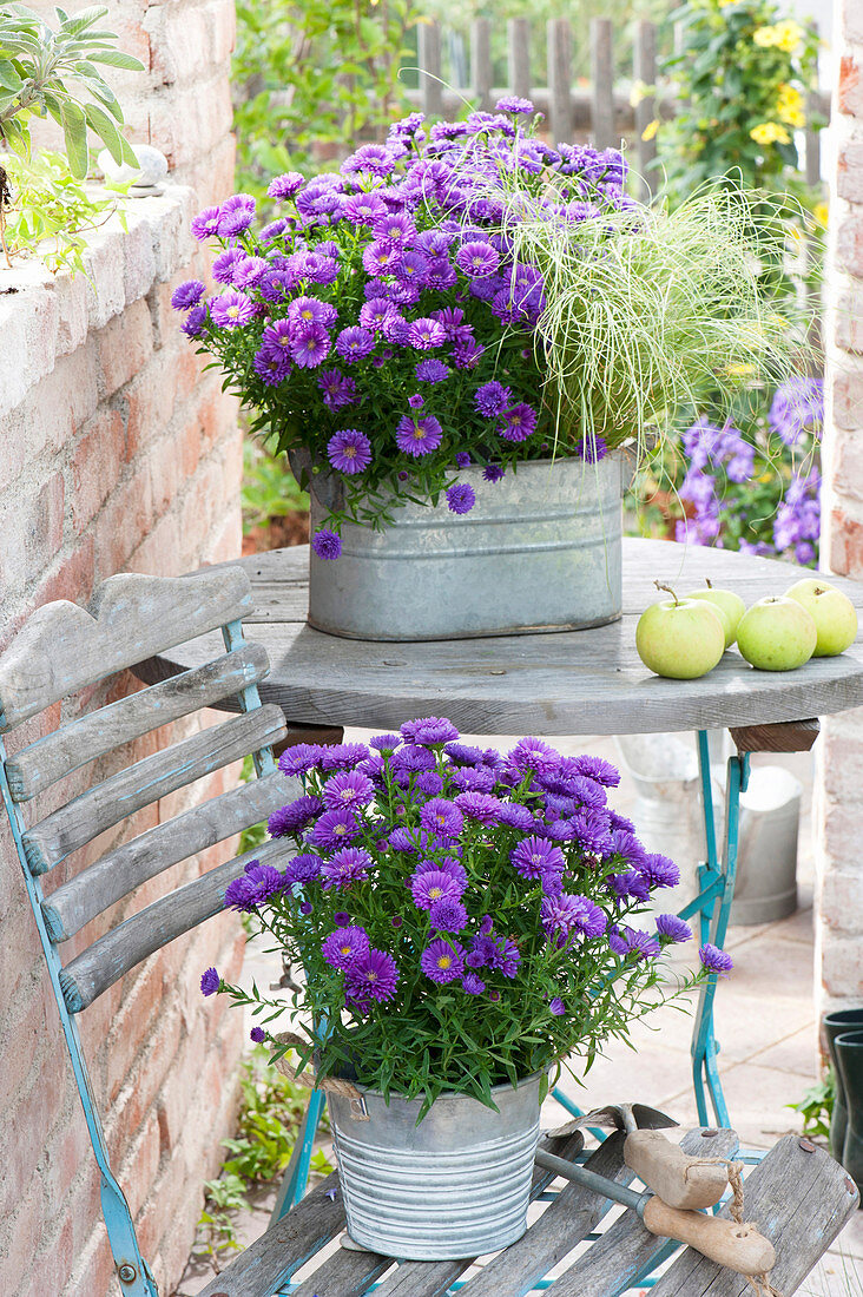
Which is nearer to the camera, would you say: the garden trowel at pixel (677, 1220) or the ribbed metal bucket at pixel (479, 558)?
The garden trowel
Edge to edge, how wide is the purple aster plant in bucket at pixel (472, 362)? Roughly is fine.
~0.5 meters
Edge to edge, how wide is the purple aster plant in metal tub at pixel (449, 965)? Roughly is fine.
~0.4 meters
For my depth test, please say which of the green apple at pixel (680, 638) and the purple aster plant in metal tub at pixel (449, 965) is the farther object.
The green apple
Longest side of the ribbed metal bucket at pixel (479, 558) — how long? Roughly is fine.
~0.3 meters
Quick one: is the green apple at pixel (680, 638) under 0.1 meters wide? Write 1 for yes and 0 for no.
1
